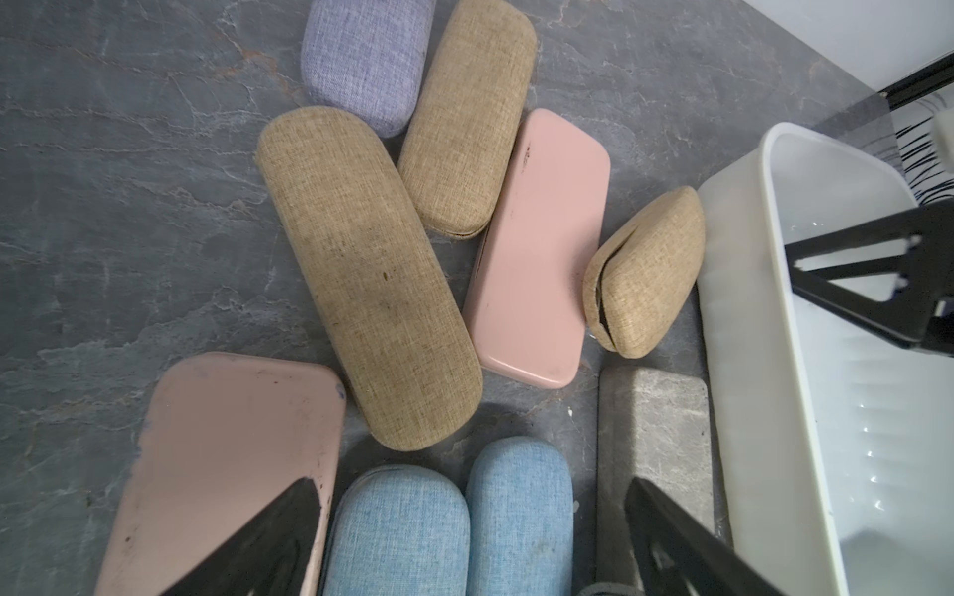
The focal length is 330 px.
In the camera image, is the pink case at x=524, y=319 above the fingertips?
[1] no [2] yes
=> [2] yes
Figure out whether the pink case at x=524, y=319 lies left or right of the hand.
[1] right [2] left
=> [1] right
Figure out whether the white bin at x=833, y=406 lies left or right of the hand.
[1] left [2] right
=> [2] right
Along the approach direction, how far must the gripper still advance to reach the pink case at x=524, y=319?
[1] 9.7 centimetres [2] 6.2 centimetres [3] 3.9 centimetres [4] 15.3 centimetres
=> [1] 9.7 centimetres
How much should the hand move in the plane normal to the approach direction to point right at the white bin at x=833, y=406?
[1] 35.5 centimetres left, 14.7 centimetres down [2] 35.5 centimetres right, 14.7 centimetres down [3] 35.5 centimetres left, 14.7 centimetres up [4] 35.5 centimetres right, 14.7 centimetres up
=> [2] 35.5 centimetres right, 14.7 centimetres down
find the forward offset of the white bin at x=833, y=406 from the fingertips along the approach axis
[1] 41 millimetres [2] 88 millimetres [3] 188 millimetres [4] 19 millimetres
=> [3] 188 millimetres
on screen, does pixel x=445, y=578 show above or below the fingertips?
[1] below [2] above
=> [1] below
